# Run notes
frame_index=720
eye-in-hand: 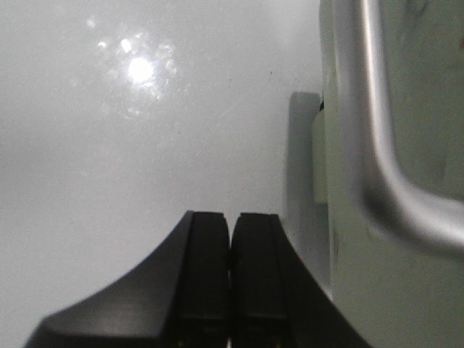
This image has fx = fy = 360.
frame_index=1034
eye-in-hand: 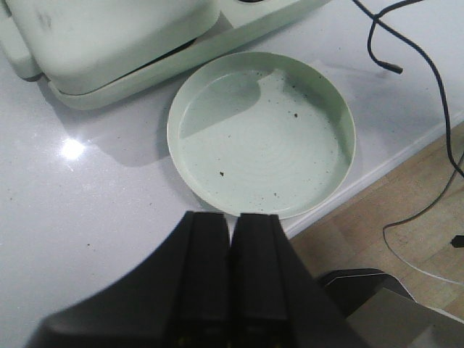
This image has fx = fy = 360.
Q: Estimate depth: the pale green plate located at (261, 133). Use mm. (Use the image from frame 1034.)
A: 373 millimeters
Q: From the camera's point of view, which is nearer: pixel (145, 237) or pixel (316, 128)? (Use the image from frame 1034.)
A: pixel (145, 237)
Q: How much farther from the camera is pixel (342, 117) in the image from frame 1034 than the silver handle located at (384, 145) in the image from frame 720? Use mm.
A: 248 millimeters
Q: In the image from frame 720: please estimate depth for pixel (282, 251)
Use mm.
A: 94 millimeters
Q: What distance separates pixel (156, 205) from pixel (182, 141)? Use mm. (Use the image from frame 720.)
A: 62 millimeters
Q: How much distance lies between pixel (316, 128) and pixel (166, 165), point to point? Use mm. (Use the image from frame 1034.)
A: 162 millimeters
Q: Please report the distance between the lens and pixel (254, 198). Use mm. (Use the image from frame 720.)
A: 331 millimeters
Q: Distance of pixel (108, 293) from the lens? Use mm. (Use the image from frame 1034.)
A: 73 millimeters
